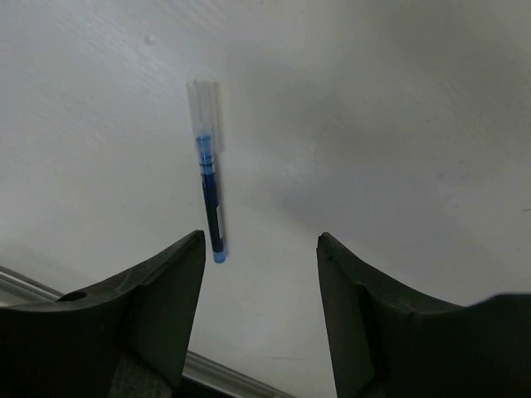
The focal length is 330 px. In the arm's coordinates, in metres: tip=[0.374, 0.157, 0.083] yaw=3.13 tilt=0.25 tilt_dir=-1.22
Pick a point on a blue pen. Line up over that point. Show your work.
Blue pen: at (202, 91)
Going straight down, the gripper lands at: (273, 162)
Error right in the image ≈ -0.040 m
Error up in the image ≈ 0.044 m
Image right, in the arm's axes = (cos(yaw), sin(yaw)) = (cos(3.13), sin(3.13)) = (-1.000, 0.012)
Image up, in the arm's axes = (-sin(yaw), cos(yaw)) = (-0.012, -1.000)
Move = error right × image right + error up × image up = -0.040 × (-1.000, 0.012) + 0.044 × (-0.012, -1.000) = (0.039, -0.044) m
Target = tip + move = (0.374, 0.157) + (0.039, -0.044) = (0.413, 0.113) m
Distance to move = √(0.039² + (-0.044)²) = 0.059 m
Lined up already (within 0.02 m)? 0.059 ≥ 0.02, so no
